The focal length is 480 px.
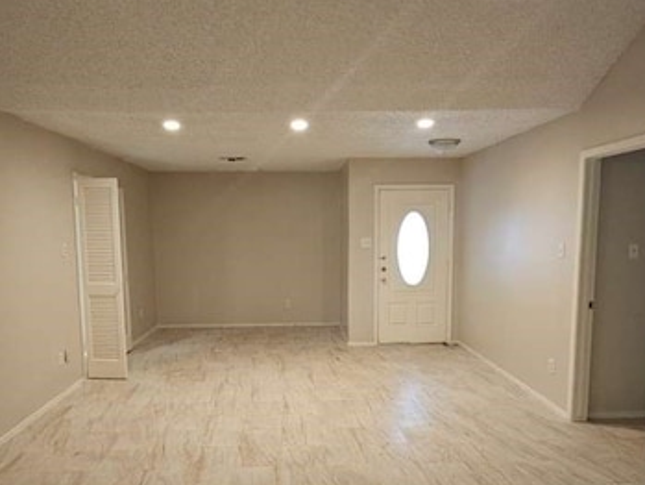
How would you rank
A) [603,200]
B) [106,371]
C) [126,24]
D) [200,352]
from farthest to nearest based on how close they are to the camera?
[200,352] → [106,371] → [603,200] → [126,24]

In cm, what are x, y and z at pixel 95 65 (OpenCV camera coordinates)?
(-143, -110, 303)

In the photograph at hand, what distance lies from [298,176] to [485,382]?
403 cm

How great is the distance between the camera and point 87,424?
357 centimetres

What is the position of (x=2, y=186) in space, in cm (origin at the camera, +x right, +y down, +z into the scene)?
(-229, -39, 338)

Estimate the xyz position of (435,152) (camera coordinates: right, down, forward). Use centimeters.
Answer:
(129, -101, 560)

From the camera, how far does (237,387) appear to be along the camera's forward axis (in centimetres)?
445

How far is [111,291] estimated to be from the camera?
4.65m

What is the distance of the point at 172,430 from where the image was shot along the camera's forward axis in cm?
348

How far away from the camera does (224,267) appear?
7.25 metres

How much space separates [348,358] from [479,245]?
1977 millimetres

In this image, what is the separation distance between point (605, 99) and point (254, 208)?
491 cm

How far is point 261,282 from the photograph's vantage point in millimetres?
7291

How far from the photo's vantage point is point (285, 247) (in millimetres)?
7284

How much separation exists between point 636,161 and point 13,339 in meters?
4.80

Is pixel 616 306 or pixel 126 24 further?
pixel 616 306

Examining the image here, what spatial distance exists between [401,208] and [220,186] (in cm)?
280

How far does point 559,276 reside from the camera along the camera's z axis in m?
3.84

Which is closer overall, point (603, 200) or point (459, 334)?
point (603, 200)

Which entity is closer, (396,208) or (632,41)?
(632,41)

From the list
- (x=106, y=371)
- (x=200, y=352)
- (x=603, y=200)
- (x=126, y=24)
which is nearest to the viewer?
(x=126, y=24)

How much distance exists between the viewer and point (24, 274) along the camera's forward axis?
3.62 meters

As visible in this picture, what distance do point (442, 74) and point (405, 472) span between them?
8.41ft
